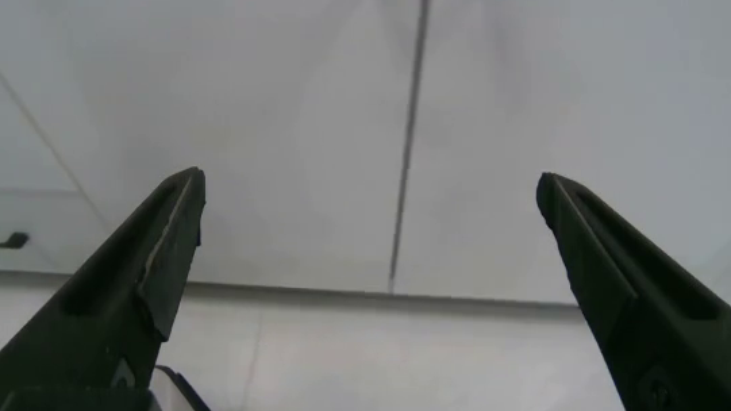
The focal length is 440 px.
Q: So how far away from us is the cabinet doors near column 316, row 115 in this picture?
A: It's 41.8 centimeters away.
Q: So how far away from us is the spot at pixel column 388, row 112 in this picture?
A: It's 41.2 centimeters away.
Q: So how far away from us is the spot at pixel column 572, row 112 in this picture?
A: It's 40.6 centimeters away.
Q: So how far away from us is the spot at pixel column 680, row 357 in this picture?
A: It's 7.6 centimeters away.
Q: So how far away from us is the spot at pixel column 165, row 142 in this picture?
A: It's 44.6 centimeters away.
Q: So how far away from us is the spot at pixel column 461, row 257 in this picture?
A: It's 58.0 centimeters away.
